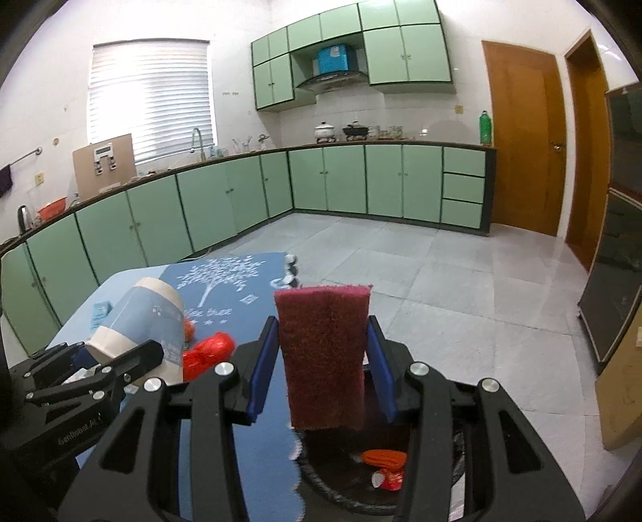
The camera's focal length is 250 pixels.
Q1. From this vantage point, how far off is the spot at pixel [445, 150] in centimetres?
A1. 169 centimetres

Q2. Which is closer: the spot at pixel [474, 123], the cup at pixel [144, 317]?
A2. the cup at pixel [144, 317]

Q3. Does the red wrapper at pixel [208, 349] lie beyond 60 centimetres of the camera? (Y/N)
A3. N

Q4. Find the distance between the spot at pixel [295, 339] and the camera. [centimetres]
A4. 11 centimetres

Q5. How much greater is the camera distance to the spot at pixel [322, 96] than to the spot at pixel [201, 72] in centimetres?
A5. 70 centimetres

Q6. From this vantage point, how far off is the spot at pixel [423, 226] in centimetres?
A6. 209 centimetres

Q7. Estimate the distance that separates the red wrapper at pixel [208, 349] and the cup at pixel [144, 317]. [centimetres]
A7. 14 centimetres

